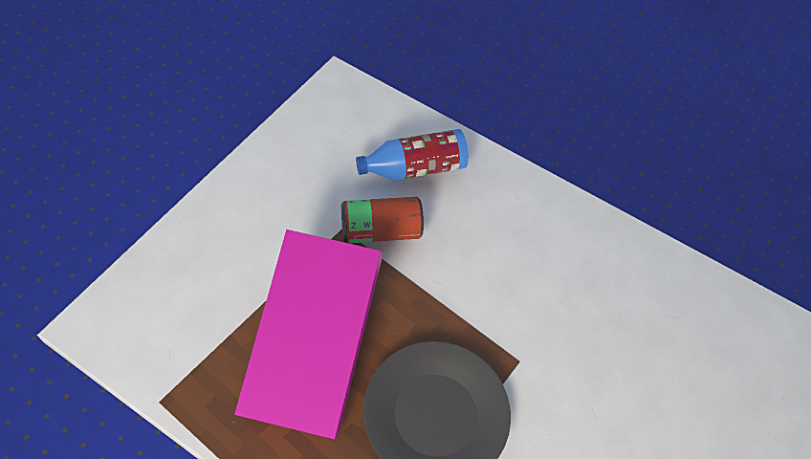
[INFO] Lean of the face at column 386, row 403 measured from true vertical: 68°
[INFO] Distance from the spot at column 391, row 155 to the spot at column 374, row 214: 12.0 cm
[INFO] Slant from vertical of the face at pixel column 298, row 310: 70°
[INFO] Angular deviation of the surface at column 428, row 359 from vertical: 66°
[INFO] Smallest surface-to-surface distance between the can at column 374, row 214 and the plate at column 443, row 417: 17.0 cm
